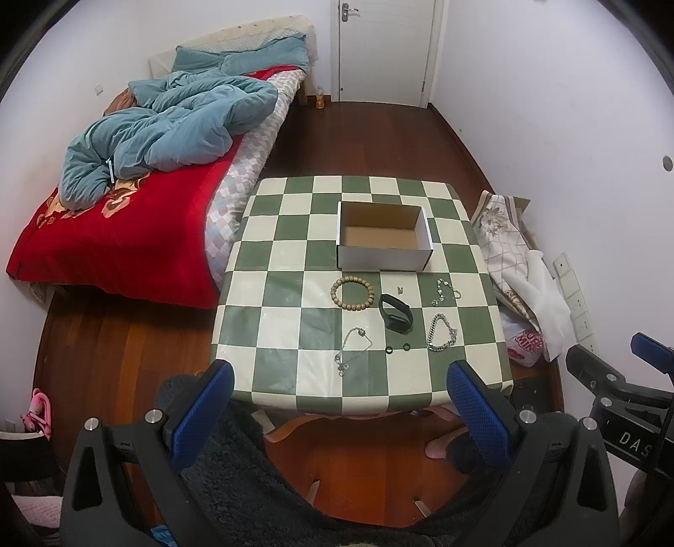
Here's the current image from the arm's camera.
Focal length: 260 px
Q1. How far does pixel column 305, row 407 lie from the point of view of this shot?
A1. 0.392 metres

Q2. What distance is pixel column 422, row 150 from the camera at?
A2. 1.582 metres

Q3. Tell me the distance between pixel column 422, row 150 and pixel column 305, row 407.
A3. 1.780 metres

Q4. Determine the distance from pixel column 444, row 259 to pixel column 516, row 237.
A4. 0.635 metres

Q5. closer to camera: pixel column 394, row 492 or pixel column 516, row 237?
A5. pixel column 394, row 492

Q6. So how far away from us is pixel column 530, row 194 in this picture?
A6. 0.923 metres

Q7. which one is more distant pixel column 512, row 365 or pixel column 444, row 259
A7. pixel column 512, row 365

